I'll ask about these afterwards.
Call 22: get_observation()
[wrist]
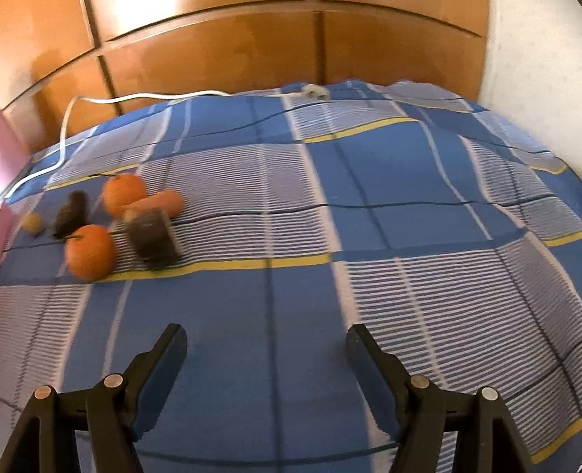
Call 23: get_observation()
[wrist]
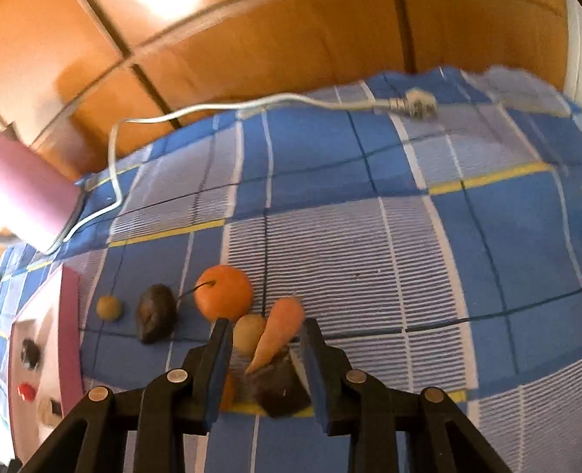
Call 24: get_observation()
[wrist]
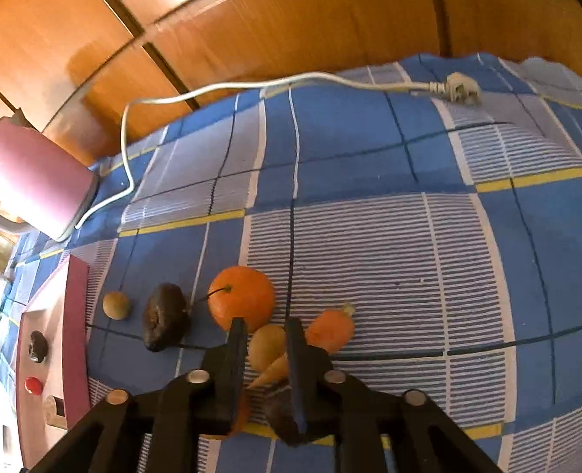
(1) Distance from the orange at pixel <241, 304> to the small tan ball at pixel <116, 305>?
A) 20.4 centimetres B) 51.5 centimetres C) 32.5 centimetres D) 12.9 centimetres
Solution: D
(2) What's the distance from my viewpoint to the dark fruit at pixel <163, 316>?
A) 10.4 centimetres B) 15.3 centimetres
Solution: B
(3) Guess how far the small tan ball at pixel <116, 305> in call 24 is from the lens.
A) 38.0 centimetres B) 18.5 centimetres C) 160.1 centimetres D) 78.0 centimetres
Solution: B
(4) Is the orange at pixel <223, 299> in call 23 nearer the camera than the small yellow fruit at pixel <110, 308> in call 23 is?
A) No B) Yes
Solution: B
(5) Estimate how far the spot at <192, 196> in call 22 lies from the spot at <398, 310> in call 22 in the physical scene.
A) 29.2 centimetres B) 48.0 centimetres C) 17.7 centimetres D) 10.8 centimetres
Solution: C
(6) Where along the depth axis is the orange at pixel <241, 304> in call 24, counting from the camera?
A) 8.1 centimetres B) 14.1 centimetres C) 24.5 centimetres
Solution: B
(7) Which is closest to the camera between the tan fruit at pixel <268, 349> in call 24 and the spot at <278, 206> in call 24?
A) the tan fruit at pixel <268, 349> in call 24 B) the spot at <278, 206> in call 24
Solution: A
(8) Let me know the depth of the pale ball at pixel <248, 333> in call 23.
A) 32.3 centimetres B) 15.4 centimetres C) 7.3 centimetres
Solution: B
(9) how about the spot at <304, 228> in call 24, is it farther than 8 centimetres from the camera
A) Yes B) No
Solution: A
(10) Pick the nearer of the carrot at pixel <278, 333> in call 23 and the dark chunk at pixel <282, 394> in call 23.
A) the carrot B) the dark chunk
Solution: B
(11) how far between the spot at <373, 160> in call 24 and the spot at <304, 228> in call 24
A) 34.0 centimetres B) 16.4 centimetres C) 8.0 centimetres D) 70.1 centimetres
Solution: C
